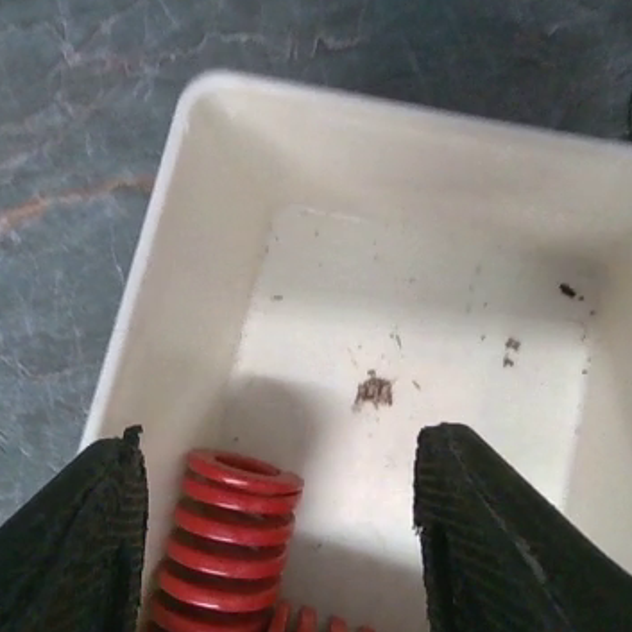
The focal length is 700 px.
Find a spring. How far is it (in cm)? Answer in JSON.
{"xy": [219, 575], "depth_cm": 15.5}
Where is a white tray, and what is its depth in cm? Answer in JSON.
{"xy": [566, 294], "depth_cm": 17.9}
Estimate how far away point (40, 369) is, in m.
0.204
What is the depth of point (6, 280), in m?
0.212
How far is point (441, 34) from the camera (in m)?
0.202
